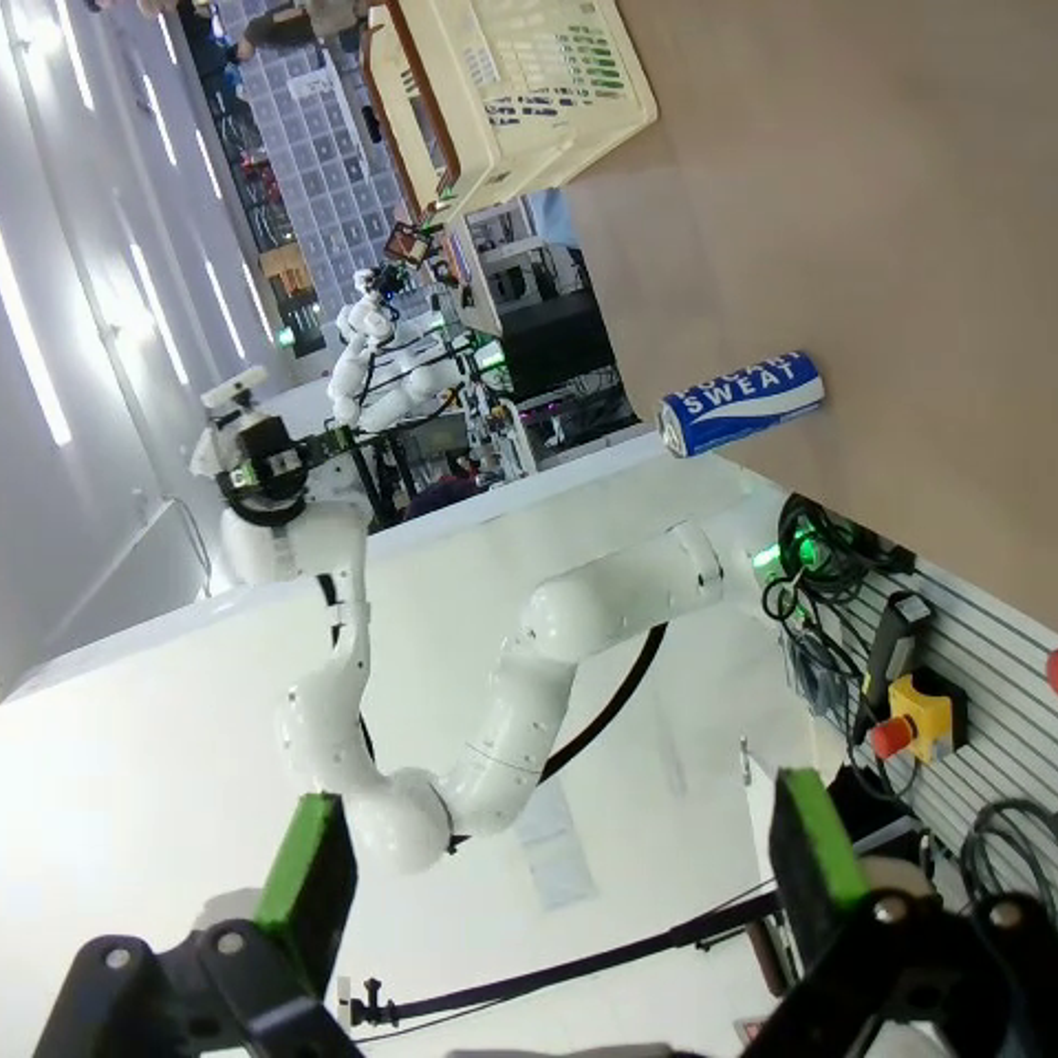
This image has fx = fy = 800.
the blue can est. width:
5 centimeters.
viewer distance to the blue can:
59 centimeters.
